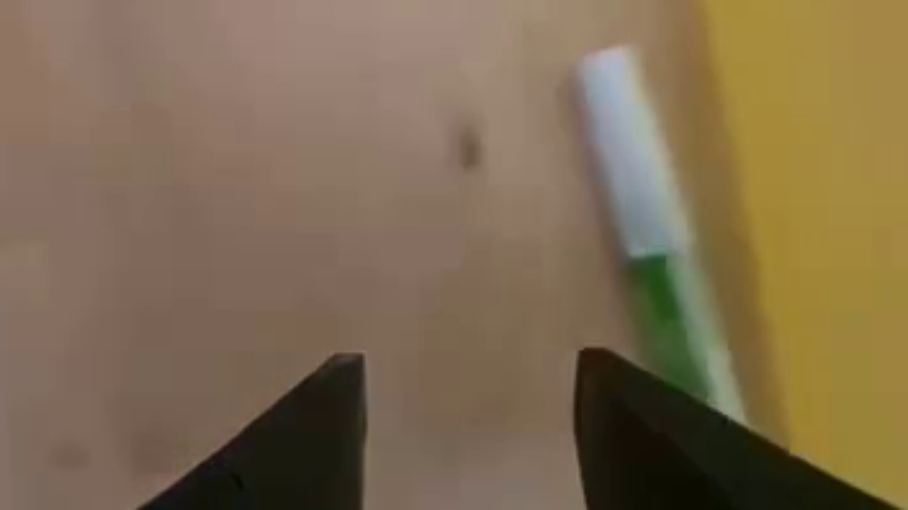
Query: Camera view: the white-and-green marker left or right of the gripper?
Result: right
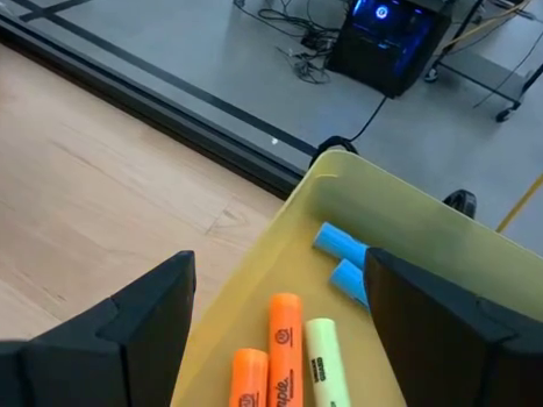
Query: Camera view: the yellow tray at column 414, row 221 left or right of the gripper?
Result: right
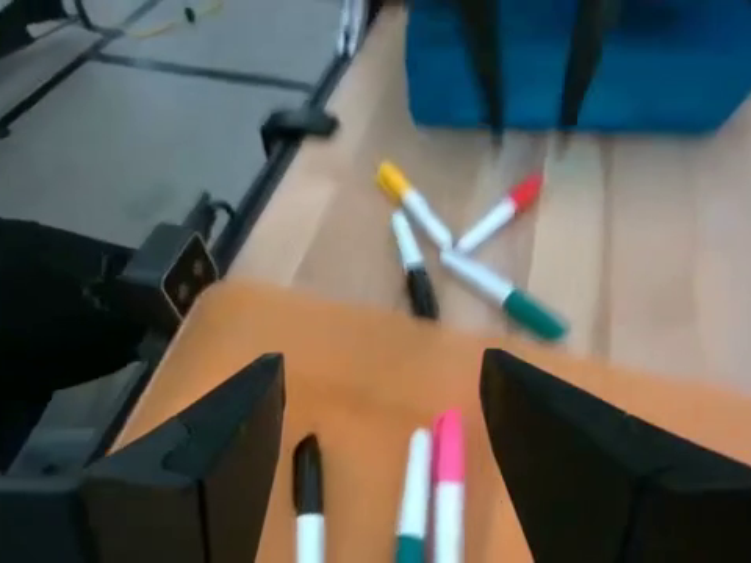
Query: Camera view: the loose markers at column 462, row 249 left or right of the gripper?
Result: right
